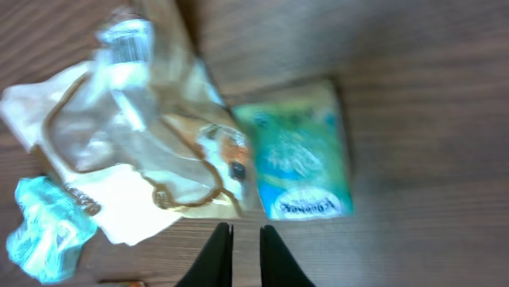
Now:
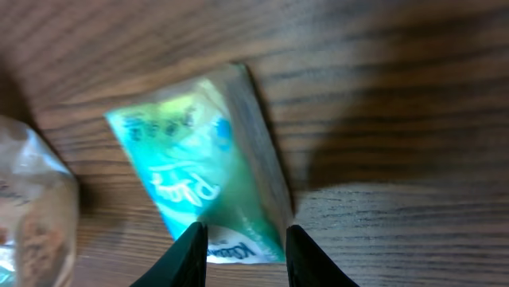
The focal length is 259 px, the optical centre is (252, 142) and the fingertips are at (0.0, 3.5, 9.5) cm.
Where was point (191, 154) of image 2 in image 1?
[307, 136]
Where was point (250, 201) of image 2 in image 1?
[339, 169]
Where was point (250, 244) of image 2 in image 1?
[333, 199]
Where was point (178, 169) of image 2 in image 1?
[294, 147]
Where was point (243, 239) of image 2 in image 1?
[329, 195]
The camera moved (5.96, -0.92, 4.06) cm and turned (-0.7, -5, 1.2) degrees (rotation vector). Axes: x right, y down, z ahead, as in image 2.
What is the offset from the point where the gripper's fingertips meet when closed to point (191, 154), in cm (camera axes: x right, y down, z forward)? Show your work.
In image 1: (307, 136)
Lens distortion: small
With the camera's turn undone = (307, 136) rotated by (0.7, 5, -1.2) degrees = (331, 131)
Disparity in x = 331 - 191 = 140 px
Pixels from centre = 331 - 252 = 79 px
Depth = (focal length * move right - pixels from centre * move ahead) / disparity = (259 * 5.96 - 79 * 4.06) / 140 = (1543.64 - 320.74) / 140 = 1222.9 / 140 = 8.7 cm
Right of the camera = (x - centre x) * depth / focal length = (191 - 252) * 8.7 / 259 = -2.0 cm
Down from the camera = (y - centre y) * depth / focal length = (154 - 142) * 8.7 / 259 = 0.4 cm
From the fingertips = (right, down, depth) - fingertips = (-2.0, 0.4, 8.7) - (0.0, 3.5, 9.5) = (-2.0, -3.1, -0.8) cm
Between the fingers? no
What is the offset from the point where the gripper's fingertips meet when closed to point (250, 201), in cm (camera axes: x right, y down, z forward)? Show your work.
In image 1: (339, 169)
Lens distortion: small
With the camera's turn undone = (339, 169) rotated by (0.7, 5, -1.2) degrees = (365, 165)
Disparity in x = 365 - 250 = 115 px
Pixels from centre = 365 - 252 = 113 px
Depth = (focal length * move right - pixels from centre * move ahead) / disparity = (259 * 5.96 - 113 * 4.06) / 115 = (1543.64 - 458.78) / 115 = 1084.86 / 115 = 9.4 cm
Right of the camera = (x - centre x) * depth / focal length = (250 - 252) * 9.4 / 259 = -0.1 cm
Down from the camera = (y - centre y) * depth / focal length = (201 - 142) * 9.4 / 259 = 2.1 cm
From the fingertips = (right, down, depth) - fingertips = (-0.1, 2.1, 9.4) - (0.0, 3.5, 9.5) = (-0.1, -1.4, -0.1) cm
Between the fingers? maybe
